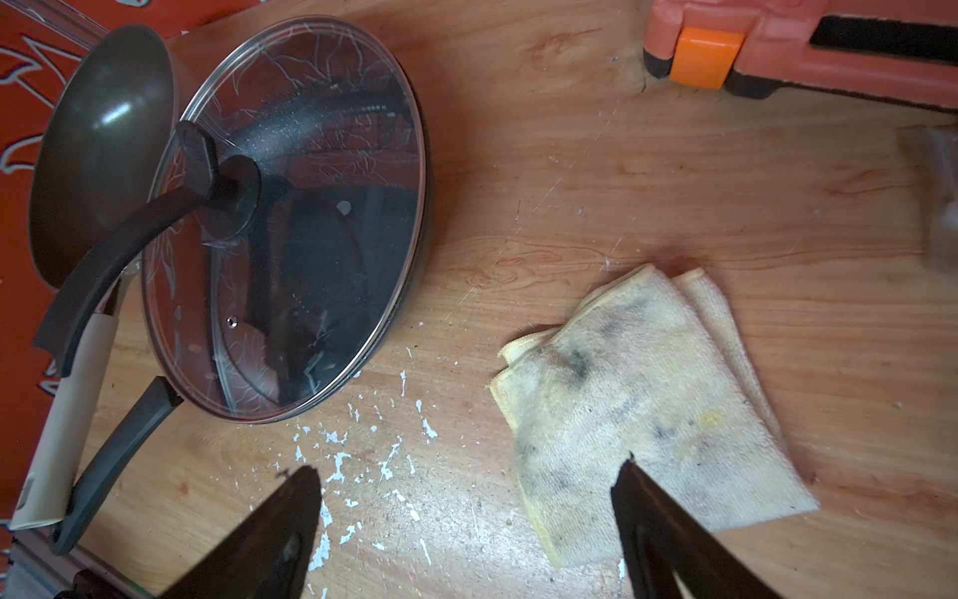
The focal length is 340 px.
From the wrist camera view, how far is the cloth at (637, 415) from the fingertips (centimetres)?
about 16.8 cm
